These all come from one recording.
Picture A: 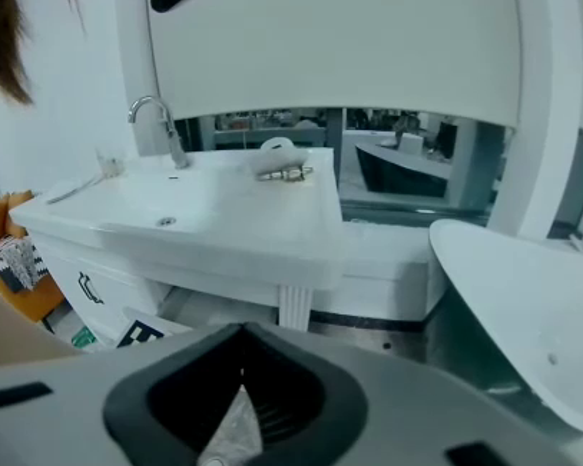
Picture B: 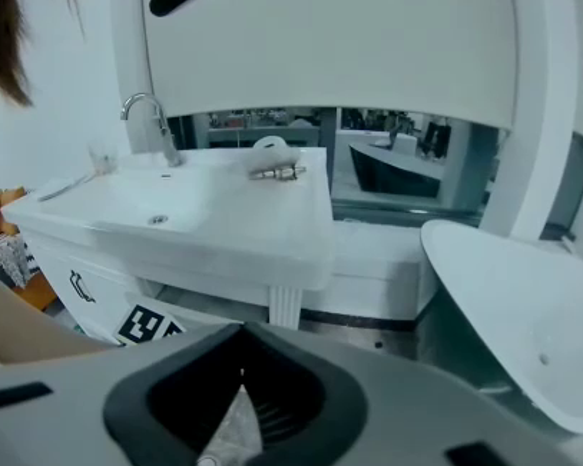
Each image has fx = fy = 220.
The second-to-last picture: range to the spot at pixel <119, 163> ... 0.690 m
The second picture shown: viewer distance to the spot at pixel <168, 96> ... 0.733 m
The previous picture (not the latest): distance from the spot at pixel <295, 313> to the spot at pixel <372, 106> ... 0.746 m
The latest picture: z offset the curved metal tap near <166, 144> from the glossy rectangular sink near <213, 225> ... 0.204 m
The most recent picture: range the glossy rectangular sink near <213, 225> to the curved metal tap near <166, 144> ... 0.418 m
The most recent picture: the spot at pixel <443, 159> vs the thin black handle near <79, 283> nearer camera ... the thin black handle near <79, 283>
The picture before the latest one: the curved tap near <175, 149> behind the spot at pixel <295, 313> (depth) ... 0.232 m
